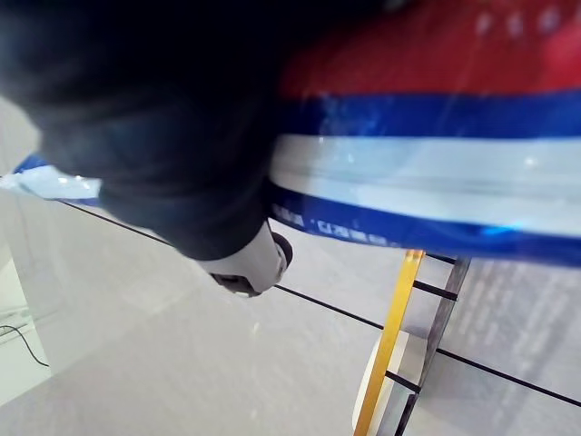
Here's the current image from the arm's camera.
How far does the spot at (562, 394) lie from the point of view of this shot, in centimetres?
28.7 centimetres.
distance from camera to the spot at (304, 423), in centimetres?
49.3 centimetres.
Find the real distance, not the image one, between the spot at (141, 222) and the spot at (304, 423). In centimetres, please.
55.8 centimetres.
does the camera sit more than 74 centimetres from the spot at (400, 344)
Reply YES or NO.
NO.
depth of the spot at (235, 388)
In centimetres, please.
56.0 centimetres.
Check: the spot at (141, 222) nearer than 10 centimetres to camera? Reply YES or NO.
YES.
